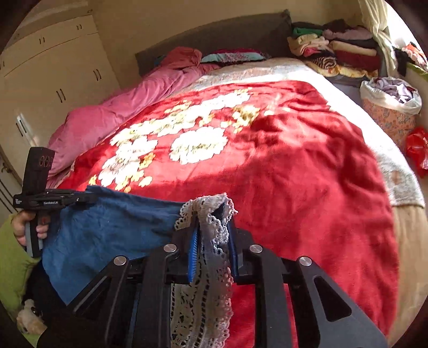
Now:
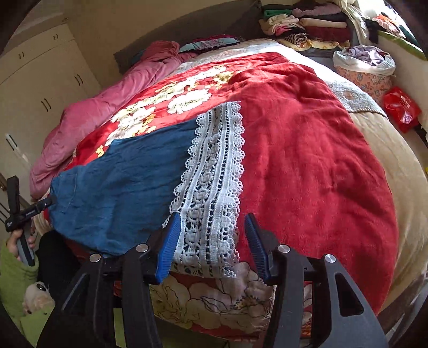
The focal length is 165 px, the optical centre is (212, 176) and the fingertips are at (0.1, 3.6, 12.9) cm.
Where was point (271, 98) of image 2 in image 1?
[307, 182]
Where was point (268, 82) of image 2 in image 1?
[306, 147]
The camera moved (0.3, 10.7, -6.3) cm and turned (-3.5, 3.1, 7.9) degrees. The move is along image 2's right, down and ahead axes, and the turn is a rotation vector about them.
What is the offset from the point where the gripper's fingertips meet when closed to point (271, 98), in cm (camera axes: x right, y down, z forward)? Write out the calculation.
Match in image 1: (307, 182)
Lens distortion: too large to triangulate
Depth ≈ 23.2 cm
Right of the camera ≈ 9.5 cm
Down from the camera ≈ -12.5 cm
From the fingertips = (right, down, depth) - fingertips = (9.5, -12.5, 23.2) - (0.1, 3.6, 12.9) = (9.4, -16.1, 10.3) cm
Between the fingers? no
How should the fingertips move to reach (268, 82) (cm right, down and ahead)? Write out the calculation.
Match in image 1: (306, 147)
Lens distortion: too large to triangulate
Depth ≈ 25.2 cm
Right of the camera ≈ 10.2 cm
Down from the camera ≈ -17.2 cm
From the fingertips = (right, down, depth) - fingertips = (10.2, -17.2, 25.2) - (0.1, 3.6, 12.9) = (10.1, -20.8, 12.3) cm
Between the fingers? no
